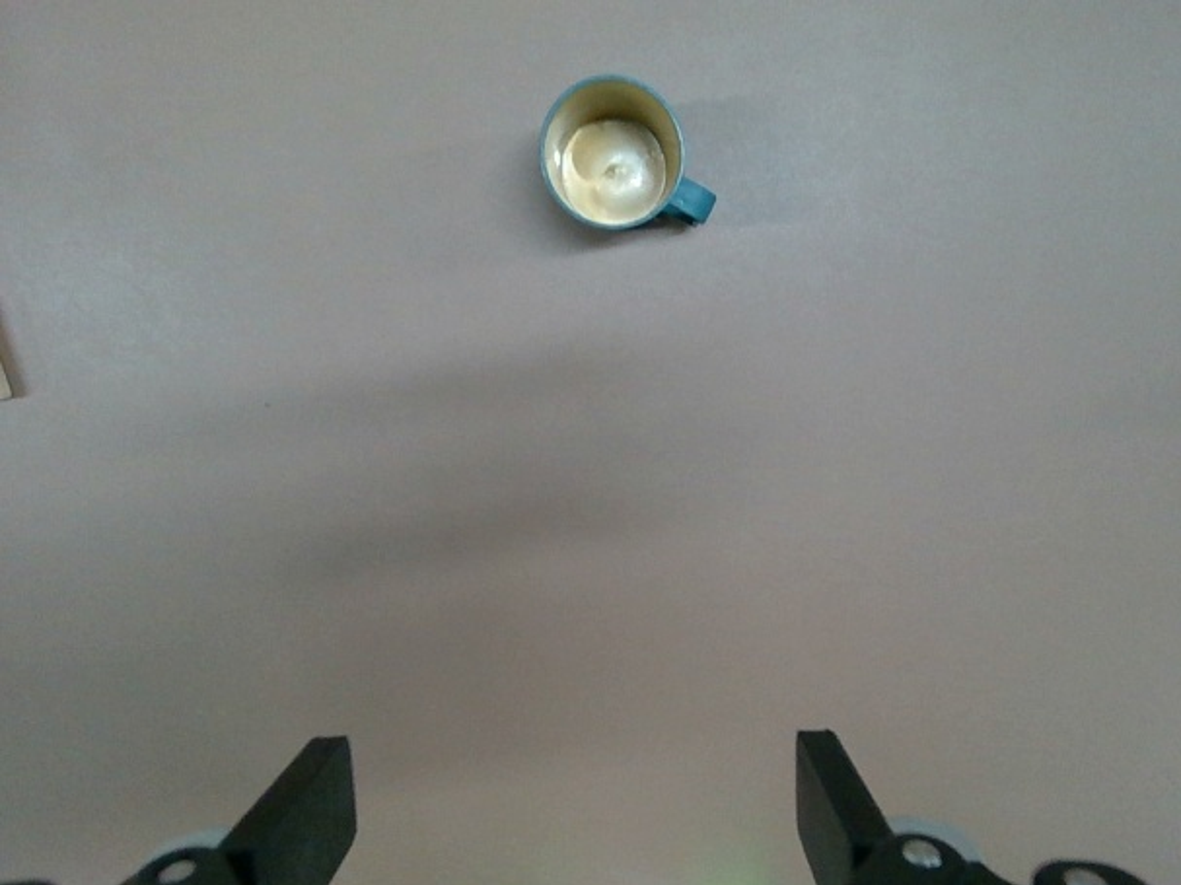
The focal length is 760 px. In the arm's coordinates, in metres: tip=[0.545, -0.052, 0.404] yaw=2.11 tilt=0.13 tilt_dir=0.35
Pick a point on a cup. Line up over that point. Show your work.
Cup: pixel (611, 137)
Going straight down, the gripper lands at: (620, 415)
Error right in the picture ≈ -0.003 m
Error up in the picture ≈ 0.192 m
Picture right, in the arm's axes = (cos(yaw), sin(yaw)) = (cos(2.11), sin(2.11)) = (-0.513, 0.858)
Picture up, in the arm's axes = (-sin(yaw), cos(yaw)) = (-0.858, -0.513)
Move = error right × picture right + error up × picture up = -0.003 × (-0.513, 0.858) + 0.192 × (-0.858, -0.513) = (-0.163, -0.101) m
Goal = tip + move = (0.545, -0.052) + (-0.163, -0.101) = (0.382, -0.153) m
Distance to move = √((-0.163)² + (-0.101)²) = 0.192 m
Already lined up (within 0.02 m)? 0.192 ≥ 0.02, so no
